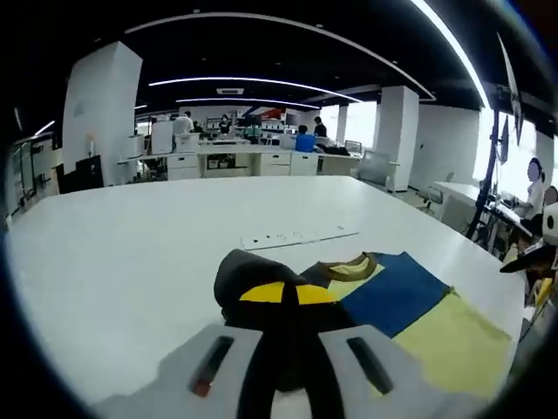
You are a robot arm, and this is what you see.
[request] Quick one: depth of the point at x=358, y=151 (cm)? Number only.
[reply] 407.9
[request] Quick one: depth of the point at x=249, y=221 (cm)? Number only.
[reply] 48.1
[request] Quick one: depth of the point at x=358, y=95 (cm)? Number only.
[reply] 471.6
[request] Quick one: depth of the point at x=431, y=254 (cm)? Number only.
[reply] 36.3
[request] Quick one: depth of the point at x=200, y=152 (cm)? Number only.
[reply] 193.0
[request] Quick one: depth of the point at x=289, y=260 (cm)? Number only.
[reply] 34.7
